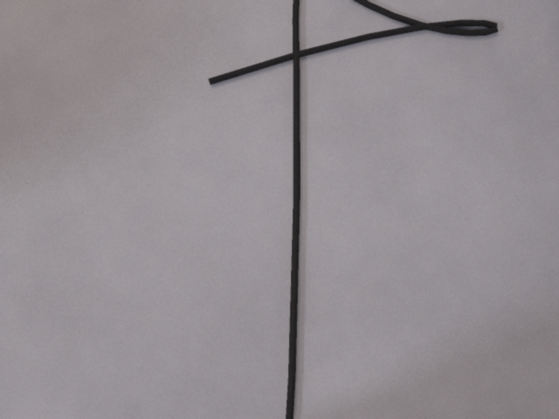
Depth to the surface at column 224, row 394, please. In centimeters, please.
28.0 cm.

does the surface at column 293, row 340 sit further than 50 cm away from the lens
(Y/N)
N.

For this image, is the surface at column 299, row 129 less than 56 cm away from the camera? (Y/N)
Y.

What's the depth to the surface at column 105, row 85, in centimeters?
31.2 cm.

